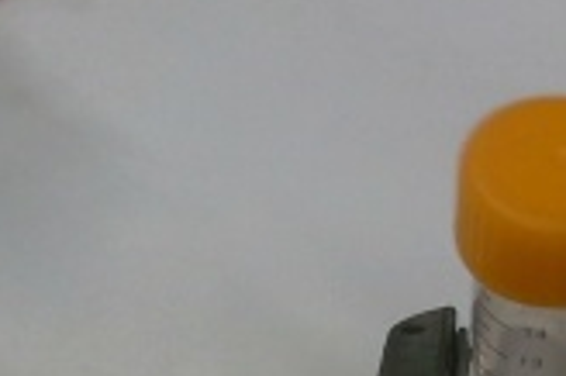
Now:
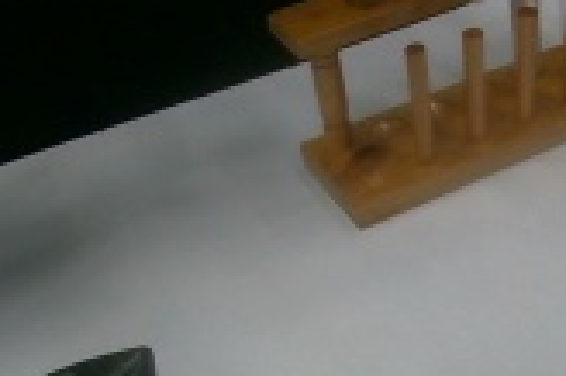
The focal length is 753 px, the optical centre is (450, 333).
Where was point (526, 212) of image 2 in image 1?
[83, 16]
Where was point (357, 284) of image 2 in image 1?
out of view
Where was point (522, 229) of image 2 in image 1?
[75, 37]
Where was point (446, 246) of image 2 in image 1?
out of view
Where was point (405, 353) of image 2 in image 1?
out of view
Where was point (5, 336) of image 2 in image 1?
out of view
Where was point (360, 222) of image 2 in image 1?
out of view
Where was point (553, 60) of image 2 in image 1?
out of view
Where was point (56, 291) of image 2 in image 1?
out of view
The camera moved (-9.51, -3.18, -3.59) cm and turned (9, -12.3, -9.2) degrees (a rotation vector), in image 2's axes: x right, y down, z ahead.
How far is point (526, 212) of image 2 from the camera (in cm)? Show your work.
Match in image 1: (83, 16)
Lens distortion: small
Without the rotation = (83, 16) rotated by (-9, 12.3, 9.2) degrees = (318, 128)
Disparity in x = 318 − 526 = -208 px
Pixels from centre = 318 − 450 = -132 px
Depth = (focal length × move right − pixels from centre × move ahead) / disparity = (753 × (-9.51) − (-132) × (-3.59)) / (-208) = (-7161.03 − 473.88) / (-208) = -7634.91 / (-208) = 36.7 cm
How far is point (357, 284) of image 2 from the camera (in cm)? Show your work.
Match in image 1: out of view, so can't triangulate
Estimated depth ≈ 33.7 cm
